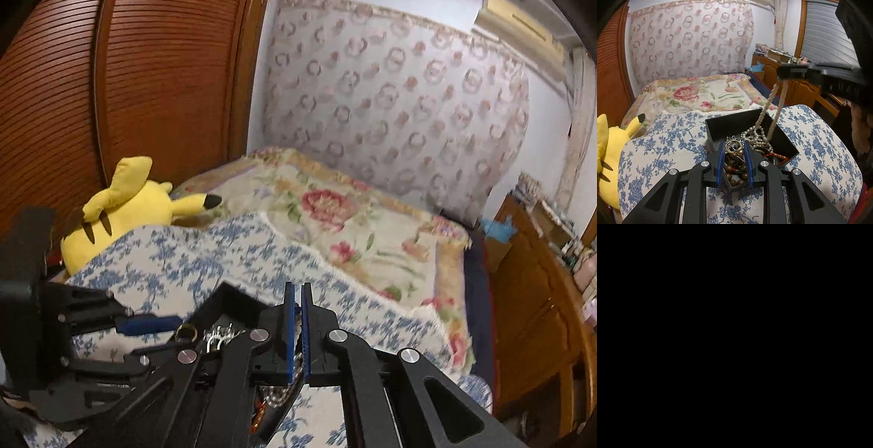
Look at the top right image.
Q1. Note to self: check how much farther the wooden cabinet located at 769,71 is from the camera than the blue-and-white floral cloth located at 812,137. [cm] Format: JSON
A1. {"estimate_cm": 140.0}

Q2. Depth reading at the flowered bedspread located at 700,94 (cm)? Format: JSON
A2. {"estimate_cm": 90.1}

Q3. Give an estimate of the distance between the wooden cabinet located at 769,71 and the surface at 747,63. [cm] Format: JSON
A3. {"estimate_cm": 58.9}

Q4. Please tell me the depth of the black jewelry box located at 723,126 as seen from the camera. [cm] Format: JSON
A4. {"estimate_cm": 21.3}

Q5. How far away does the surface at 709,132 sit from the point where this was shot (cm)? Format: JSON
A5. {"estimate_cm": 16.6}

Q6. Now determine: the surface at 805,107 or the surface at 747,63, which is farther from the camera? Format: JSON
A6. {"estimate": "surface at 747,63"}

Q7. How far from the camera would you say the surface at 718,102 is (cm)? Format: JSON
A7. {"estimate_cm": 83.6}

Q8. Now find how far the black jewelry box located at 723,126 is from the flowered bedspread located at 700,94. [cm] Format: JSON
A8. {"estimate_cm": 77.7}

